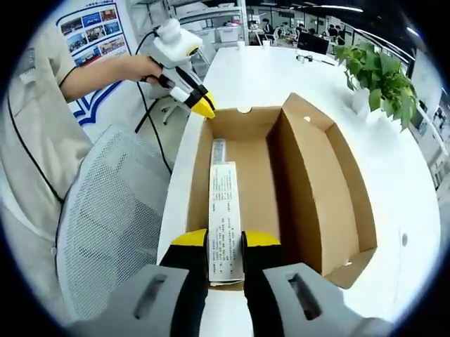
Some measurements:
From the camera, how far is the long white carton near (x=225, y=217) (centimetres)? ~11.4 centimetres.
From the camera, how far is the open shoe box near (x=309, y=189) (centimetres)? ~16.8 centimetres.
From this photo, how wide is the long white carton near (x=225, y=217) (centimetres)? ~2.5 centimetres.
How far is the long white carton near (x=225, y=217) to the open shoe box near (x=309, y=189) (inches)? ~4.8 inches.
